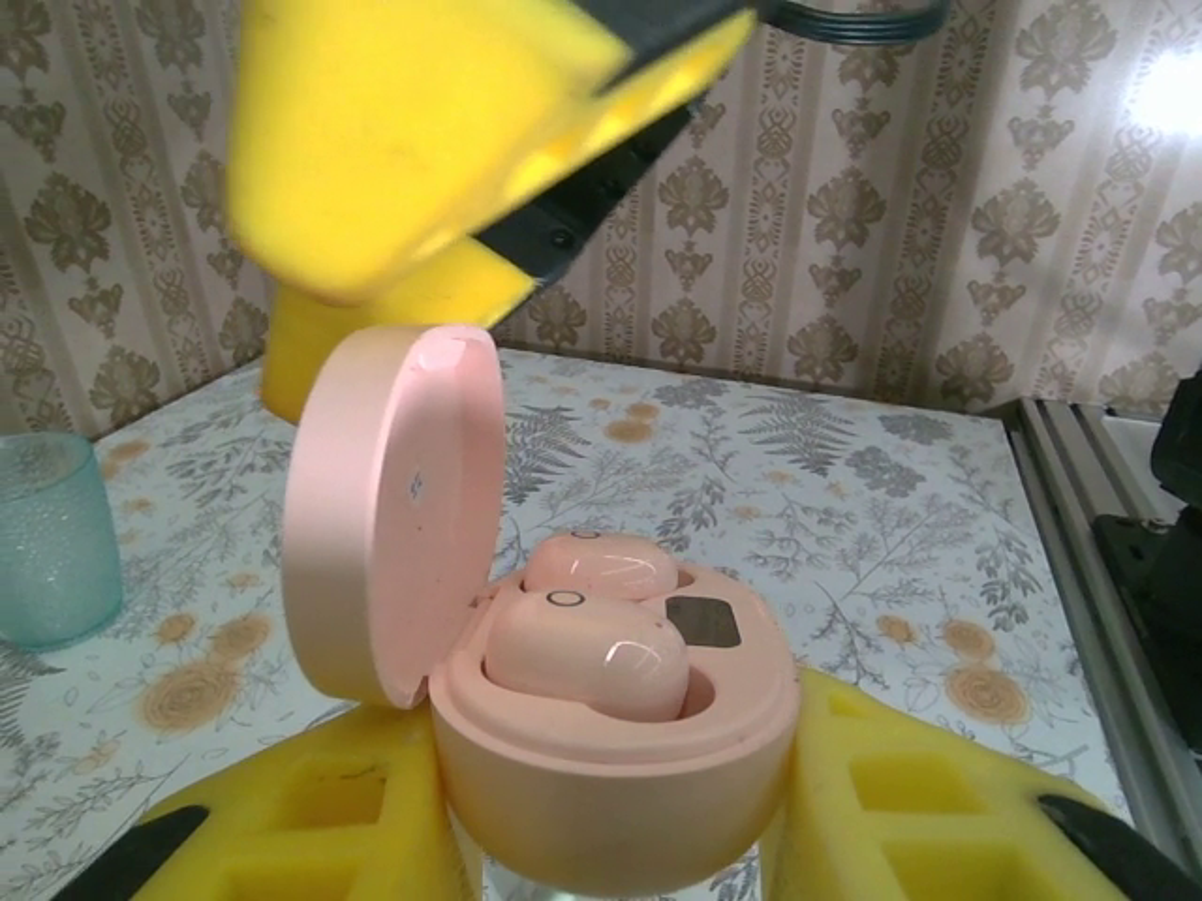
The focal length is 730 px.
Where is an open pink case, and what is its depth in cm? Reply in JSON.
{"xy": [620, 761], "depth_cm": 6.2}
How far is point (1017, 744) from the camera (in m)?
0.345
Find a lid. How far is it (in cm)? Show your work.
Location: (397, 517)
Endpoints: (369, 701), (413, 328)
Span in the image = sqrt((413 - 369)^2 + (701 - 328)^2) = 376 px
True span: about 3.6 cm
Distance from the camera = focal length * true span / span in the image = 730 * 3.6 / 376 = 7.0 cm
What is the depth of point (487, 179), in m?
0.068
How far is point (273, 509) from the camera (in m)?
0.503
